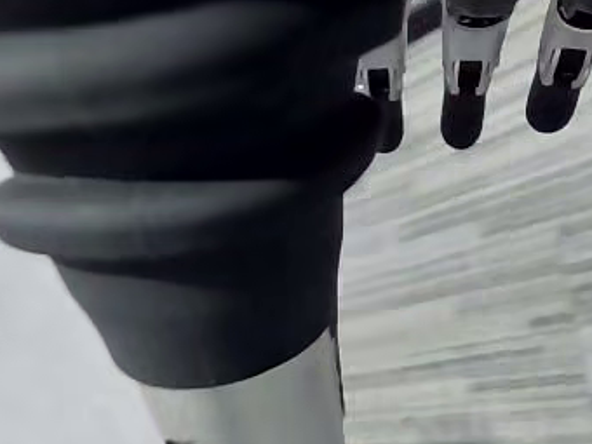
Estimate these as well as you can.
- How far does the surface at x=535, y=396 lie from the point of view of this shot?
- 60.2 centimetres.
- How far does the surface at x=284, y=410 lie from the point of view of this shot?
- 7.0 centimetres.
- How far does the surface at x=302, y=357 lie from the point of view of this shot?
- 6.8 centimetres.
